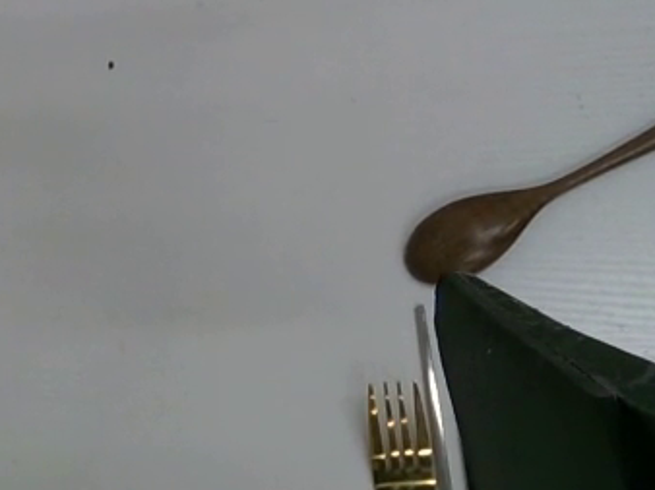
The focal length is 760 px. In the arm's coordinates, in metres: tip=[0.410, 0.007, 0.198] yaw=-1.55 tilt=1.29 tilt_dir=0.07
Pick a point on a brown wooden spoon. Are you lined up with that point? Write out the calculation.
Brown wooden spoon: at (537, 202)
Going straight down, the gripper lands at: (301, 413)
Offset right in the picture ~ 0.105 m
Offset up in the picture ~ 0.082 m
Picture right, in the arm's axes = (cos(yaw), sin(yaw)) = (cos(-1.55), sin(-1.55)) = (0.021, -1.000)
Picture up, in the arm's axes = (-sin(yaw), cos(yaw)) = (1.000, 0.021)
Move = offset right * picture right + offset up * picture up = 0.105 * (0.021, -1.000) + 0.082 * (1.000, 0.021) = (0.084, -0.103) m
Goal = tip + move = (0.410, 0.007) + (0.084, -0.103) = (0.494, -0.096) m
Distance to move = sqrt(0.084**2 + (-0.103)**2) = 0.133 m
Lined up (within 0.02 m)? 0.133 >= 0.02, so no
